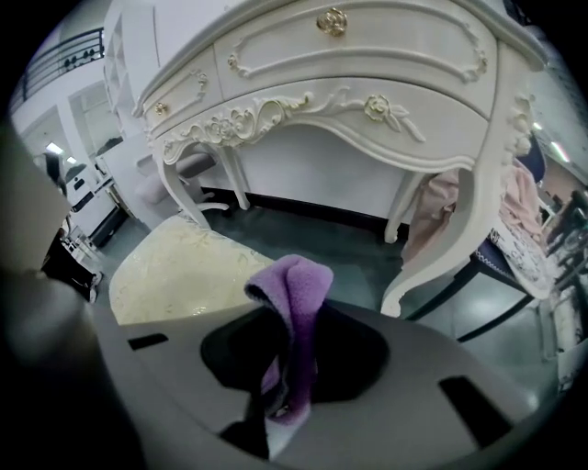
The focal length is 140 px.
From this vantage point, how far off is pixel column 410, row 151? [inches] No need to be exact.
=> 5 in
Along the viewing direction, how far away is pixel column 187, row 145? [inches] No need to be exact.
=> 11 in
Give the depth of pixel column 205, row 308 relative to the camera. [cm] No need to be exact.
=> 13 cm
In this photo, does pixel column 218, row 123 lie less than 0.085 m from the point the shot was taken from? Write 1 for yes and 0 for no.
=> 0
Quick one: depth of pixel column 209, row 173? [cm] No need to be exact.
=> 95 cm
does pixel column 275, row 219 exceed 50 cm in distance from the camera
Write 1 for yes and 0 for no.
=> 1
